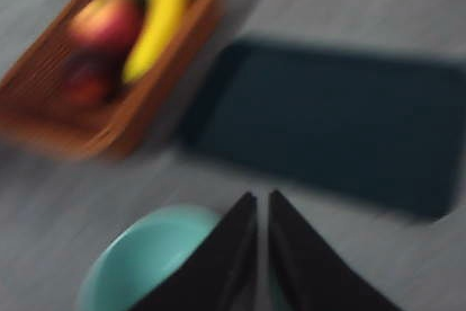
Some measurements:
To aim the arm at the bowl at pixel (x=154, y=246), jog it 84 mm left and 194 mm down.
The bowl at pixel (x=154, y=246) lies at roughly 407 mm from the camera.
